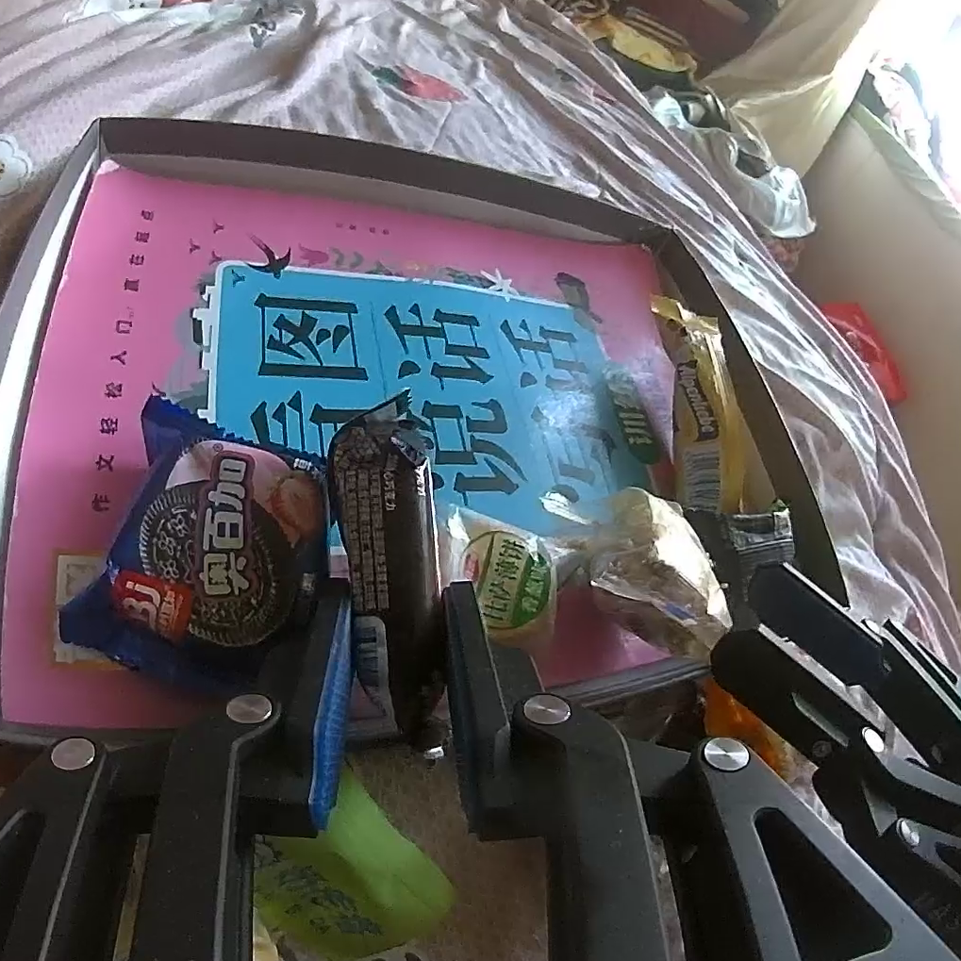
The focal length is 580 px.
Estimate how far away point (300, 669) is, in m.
0.092
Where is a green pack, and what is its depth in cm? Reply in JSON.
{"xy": [351, 878], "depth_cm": 10.2}
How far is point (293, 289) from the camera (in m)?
0.211
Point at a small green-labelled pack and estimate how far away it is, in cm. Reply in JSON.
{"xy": [506, 576], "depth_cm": 14.6}
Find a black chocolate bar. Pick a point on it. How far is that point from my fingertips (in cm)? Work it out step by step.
Where the fingertips would meet: at (403, 599), depth ≈ 13.1 cm
Black chocolate bar: at (384, 529), depth ≈ 11.2 cm
Forward = object depth − fingertip depth = 11.2 − 13.1 = -1.9 cm
Right of the fingertips ≈ -0.4 cm
Down from the fingertips ≈ -1.9 cm
Total distance = √(forward² + right² + down²) = √((-1.9)² + (-0.4)² + (-1.9)²) = 2.7 cm
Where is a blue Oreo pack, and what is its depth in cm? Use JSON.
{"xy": [209, 557], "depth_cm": 12.7}
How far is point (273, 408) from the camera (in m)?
0.182
